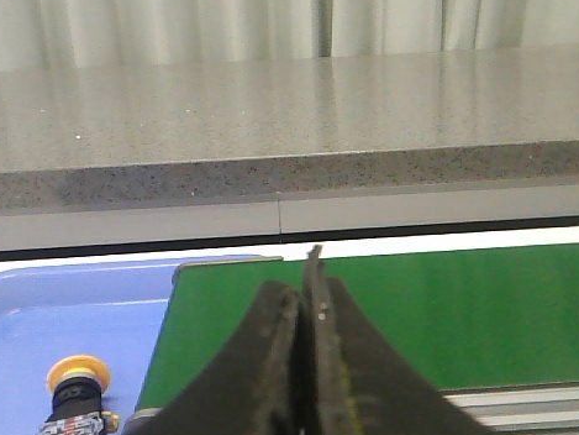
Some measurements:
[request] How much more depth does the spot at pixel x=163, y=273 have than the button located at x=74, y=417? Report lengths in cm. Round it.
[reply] About 17 centimeters.
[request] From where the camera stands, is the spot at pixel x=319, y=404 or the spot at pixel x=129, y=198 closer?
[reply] The spot at pixel x=319, y=404.
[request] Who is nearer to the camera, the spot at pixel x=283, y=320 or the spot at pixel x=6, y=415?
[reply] The spot at pixel x=283, y=320.
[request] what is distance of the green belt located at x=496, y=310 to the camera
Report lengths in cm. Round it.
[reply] About 37 centimeters.
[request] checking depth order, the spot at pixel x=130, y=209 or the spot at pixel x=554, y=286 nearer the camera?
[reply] The spot at pixel x=554, y=286.
